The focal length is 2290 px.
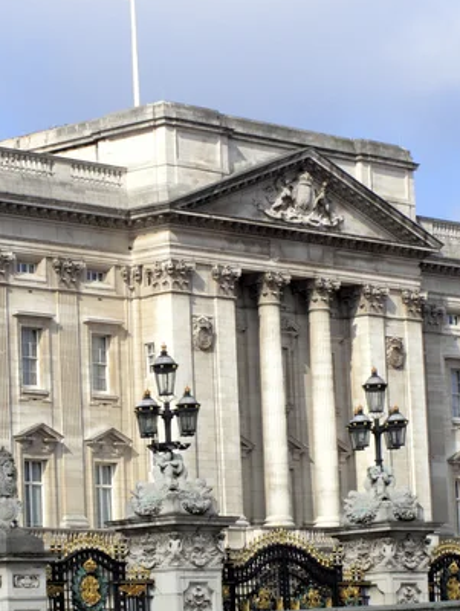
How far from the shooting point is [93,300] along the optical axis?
75.3m

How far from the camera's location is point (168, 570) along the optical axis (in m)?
34.8

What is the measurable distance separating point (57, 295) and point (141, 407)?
36095 millimetres

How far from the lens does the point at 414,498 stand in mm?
41625

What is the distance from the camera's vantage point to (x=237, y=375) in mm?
77499

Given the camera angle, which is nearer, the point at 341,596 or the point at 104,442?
the point at 341,596

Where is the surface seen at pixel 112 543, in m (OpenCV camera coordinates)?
(-1.86, 3.76, 36.17)

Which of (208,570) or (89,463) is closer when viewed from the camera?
(208,570)

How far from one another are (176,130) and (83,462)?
460 inches

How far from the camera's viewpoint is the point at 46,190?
74.3 m

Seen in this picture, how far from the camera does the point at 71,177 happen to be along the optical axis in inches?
2968

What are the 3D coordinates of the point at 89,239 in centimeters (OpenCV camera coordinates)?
(-463, -219, 7539)

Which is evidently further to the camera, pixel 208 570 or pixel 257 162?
pixel 257 162

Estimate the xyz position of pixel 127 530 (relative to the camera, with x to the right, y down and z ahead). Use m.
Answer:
(-1.60, 3.53, 35.84)

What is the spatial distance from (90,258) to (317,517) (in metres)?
12.4

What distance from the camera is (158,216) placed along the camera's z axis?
7524cm

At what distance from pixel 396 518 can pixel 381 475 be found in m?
2.63

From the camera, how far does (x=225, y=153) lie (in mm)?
78788

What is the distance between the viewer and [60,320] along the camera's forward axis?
74054mm

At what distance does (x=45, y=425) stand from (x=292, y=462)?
10.8m

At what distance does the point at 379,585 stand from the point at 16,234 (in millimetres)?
36072
